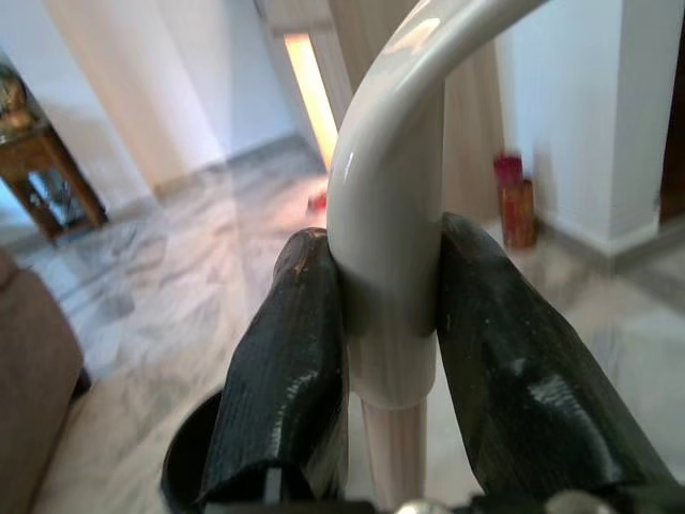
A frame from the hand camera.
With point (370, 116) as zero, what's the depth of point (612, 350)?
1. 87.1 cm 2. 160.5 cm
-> 1
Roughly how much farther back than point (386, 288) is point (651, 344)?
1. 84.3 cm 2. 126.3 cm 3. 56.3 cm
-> 1
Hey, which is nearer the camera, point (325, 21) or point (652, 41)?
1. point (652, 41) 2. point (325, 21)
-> 1
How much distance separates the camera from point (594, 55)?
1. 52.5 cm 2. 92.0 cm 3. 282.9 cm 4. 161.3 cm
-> 2
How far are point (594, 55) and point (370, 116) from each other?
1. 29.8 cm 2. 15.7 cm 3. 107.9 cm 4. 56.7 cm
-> 3
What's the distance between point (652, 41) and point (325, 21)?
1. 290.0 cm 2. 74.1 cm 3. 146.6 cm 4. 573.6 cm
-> 2
